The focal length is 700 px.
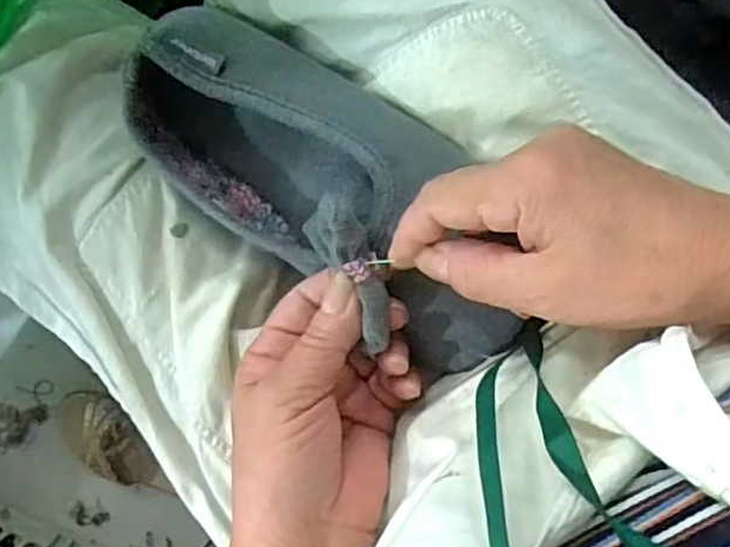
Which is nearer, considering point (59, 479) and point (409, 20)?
point (409, 20)

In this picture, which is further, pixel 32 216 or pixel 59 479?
pixel 59 479

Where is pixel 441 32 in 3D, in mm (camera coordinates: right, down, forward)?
(37, -115, 336)

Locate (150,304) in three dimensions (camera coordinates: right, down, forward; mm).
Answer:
(-112, 16, 368)

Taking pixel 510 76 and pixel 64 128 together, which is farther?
pixel 64 128

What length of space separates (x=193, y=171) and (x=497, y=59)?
165 millimetres

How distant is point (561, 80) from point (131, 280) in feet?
0.777

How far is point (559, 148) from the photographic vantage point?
24.8cm

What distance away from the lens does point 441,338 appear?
1.066ft

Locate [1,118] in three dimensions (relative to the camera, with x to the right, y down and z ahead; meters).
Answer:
(-0.188, -0.080, 0.364)

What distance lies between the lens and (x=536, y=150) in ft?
0.816

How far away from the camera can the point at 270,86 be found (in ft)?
1.128

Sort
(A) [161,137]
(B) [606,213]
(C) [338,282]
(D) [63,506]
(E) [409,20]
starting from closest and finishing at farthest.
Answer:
(B) [606,213]
(C) [338,282]
(E) [409,20]
(A) [161,137]
(D) [63,506]

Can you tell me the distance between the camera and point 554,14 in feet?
1.099

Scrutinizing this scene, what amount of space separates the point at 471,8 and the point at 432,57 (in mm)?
29

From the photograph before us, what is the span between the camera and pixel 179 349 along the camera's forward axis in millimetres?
363

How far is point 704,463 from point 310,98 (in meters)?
0.238

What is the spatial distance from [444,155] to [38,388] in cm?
69.5

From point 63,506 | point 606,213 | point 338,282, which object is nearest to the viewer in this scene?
point 606,213

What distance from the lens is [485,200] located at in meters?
0.259

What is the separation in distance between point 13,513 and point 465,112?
2.606 feet

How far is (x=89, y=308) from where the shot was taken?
37.3 cm

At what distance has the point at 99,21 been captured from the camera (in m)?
0.386
